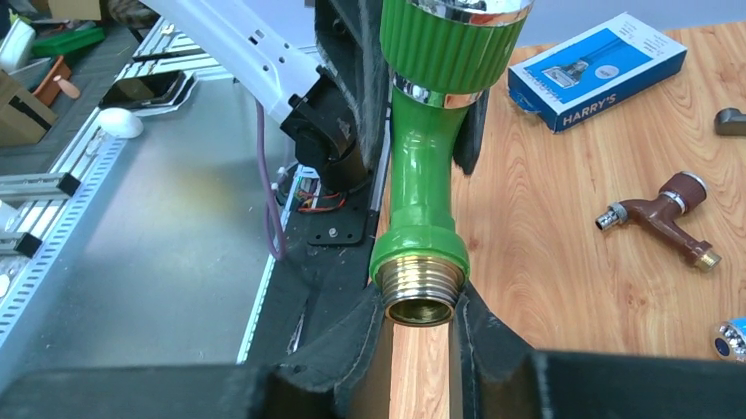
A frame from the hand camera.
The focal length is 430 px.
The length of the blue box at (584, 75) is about 0.207 m.
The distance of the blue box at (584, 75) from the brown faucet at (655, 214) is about 0.218 m.
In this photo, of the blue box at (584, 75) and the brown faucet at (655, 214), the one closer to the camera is the brown faucet.
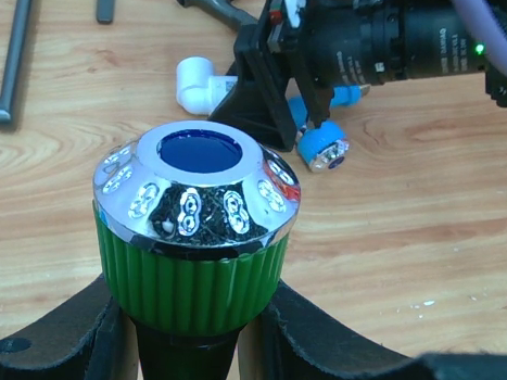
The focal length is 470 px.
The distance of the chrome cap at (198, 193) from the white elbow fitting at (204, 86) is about 0.318 m.
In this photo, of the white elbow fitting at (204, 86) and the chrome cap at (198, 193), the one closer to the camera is the chrome cap.
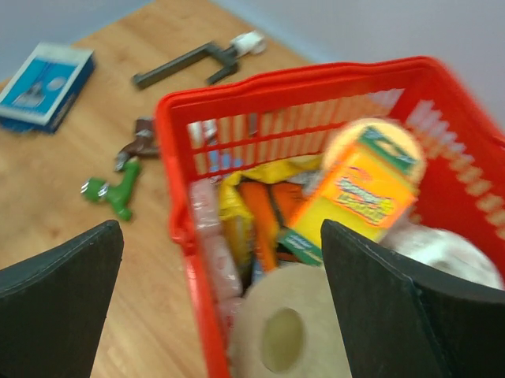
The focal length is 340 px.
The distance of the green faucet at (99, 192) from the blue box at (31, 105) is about 0.200 m.
